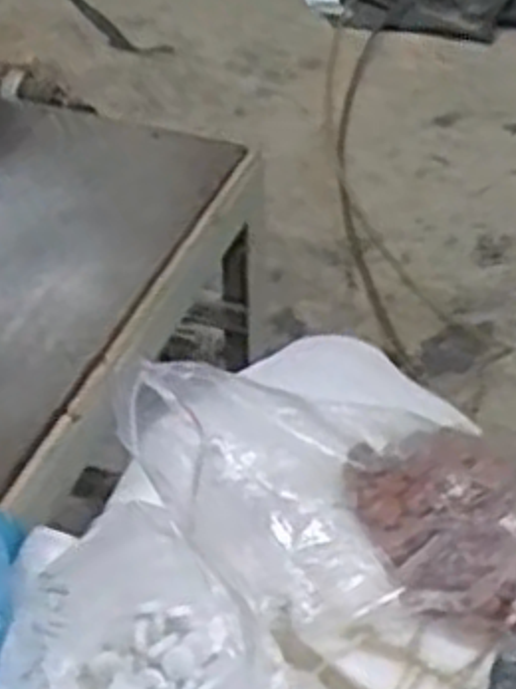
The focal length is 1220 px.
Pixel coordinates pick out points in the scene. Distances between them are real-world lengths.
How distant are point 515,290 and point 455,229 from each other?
222 millimetres

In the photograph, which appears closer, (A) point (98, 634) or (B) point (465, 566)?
(A) point (98, 634)

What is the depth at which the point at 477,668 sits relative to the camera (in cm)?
76.7

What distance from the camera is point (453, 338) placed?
79.37 inches

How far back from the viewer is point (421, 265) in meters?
2.270

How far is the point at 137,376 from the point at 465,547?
252 mm

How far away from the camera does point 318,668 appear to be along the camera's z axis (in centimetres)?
77.8

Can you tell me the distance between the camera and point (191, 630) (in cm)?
73.9

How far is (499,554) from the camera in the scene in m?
0.797

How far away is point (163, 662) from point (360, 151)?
71.84 inches

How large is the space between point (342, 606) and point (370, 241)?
59.55 inches

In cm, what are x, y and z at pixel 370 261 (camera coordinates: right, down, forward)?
(21.0, -15.6, 228.2)

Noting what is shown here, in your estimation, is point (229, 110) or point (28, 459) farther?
point (229, 110)

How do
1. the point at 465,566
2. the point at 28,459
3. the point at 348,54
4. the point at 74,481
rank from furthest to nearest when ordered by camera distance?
the point at 348,54 → the point at 74,481 → the point at 28,459 → the point at 465,566

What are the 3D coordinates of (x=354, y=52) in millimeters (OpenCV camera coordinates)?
(224, -681, 2812)

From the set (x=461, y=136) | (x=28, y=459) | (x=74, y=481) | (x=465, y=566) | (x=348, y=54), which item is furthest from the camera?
(x=348, y=54)

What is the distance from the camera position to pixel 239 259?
1.266m

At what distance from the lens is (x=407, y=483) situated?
0.850 metres

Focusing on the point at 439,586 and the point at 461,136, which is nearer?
the point at 439,586

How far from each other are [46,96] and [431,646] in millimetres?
787

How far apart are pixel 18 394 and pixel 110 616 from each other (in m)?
0.249

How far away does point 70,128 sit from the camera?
1.253 metres

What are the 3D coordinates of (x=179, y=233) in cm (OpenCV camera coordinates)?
(-7.0, -9.9, 108.9)
